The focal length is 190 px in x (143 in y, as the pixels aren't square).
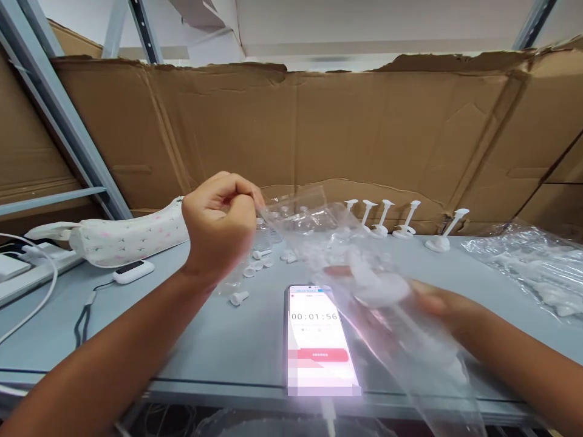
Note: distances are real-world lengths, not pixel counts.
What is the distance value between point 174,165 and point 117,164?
0.454 ft

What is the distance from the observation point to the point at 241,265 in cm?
37.4

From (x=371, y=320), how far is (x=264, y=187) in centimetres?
42.1

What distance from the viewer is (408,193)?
50.2cm

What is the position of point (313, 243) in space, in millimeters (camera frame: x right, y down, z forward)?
(51, 76, 446)

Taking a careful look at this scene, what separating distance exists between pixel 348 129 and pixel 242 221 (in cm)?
42.5

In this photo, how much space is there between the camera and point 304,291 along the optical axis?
31.2 cm

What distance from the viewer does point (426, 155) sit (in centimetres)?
45.2

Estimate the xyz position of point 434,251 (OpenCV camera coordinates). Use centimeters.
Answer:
(34.2, 10.5, 47.0)

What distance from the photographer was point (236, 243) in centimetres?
14.1

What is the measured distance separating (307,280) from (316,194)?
0.963 ft

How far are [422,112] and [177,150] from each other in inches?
21.83

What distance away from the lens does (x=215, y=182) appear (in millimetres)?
144

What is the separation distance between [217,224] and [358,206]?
0.444 meters

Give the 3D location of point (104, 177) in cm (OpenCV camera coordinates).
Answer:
(-45.2, -13.1, 44.9)

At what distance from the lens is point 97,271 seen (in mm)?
358

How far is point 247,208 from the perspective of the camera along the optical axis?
14.8 cm

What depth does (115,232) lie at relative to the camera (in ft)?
1.111
